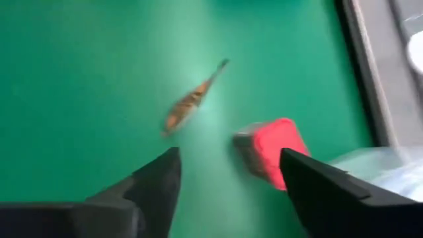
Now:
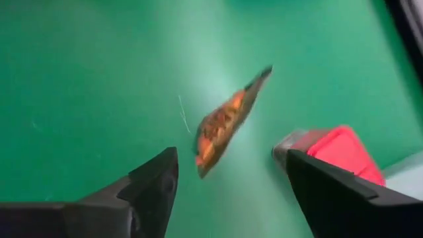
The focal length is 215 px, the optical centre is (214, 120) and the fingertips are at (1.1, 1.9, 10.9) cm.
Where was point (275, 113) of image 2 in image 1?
[237, 105]
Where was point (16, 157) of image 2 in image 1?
out of view
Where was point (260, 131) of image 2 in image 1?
[222, 119]
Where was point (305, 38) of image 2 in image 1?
[271, 42]
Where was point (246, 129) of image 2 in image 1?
[212, 117]
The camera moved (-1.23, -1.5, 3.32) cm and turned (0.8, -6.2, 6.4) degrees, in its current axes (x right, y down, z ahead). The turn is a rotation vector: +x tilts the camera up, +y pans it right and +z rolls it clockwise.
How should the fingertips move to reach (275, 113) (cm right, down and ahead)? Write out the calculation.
Same point in image 1: (237, 105)
Lens distortion: small
Without the rotation = (237, 105) rotated by (-0.8, 6.2, -6.4) degrees = (259, 104)
Disparity in x = 259 - 275 = -16 px
Pixels from centre = 259 - 214 = 45 px
Depth = (focal length * move right - pixels from centre * move ahead) / disparity = (215 * (-1.23) - 45 * 3.32) / (-16) = (-264.45 - 149.4) / (-16) = -413.85 / (-16) = 25.9 cm
Right of the camera = (x - centre x) * depth / focal length = (275 - 214) * 25.9 / 215 = 7.3 cm
Down from the camera = (y - centre y) * depth / focal length = (113 - 120) * 25.9 / 215 = -0.8 cm
Offset = (right, down, depth) - fingertips = (7.3, -0.8, 25.9) - (1.1, 1.9, 10.9) = (6.2, -2.7, 15.0) cm
Between the fingers? no
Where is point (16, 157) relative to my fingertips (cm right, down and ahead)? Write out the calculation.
Same point in image 1: out of view, so can't triangulate
Estimated depth: about 22.6 cm
Right of the camera: about -21.1 cm
Down from the camera: about 3.9 cm
Offset = (right, down, depth) - fingertips = (-21.1, 3.9, 22.6) - (1.1, 1.9, 10.9) = (-22.2, 2.0, 11.7) cm
Between the fingers? no
